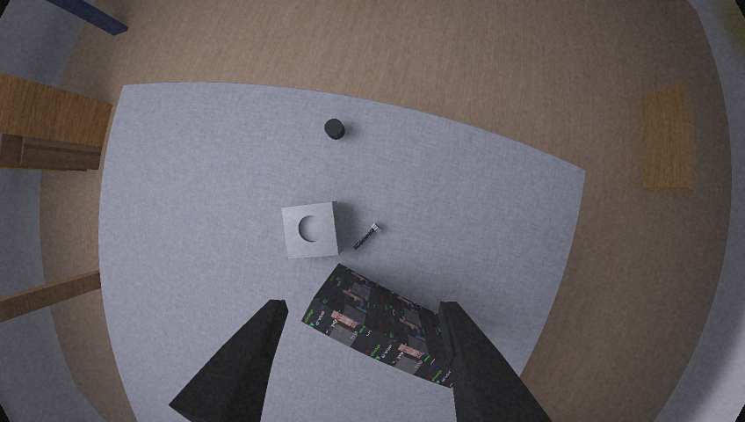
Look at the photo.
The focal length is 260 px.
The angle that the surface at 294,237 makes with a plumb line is 89°.
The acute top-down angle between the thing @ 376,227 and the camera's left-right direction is 45°.
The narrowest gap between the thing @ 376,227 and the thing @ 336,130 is 0.119 m.
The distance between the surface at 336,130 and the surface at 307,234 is 0.137 m.
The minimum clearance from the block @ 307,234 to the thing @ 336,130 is 0.083 m.
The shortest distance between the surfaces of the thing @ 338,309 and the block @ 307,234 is 0.017 m.
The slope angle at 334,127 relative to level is 0°.
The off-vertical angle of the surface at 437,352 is 1°.
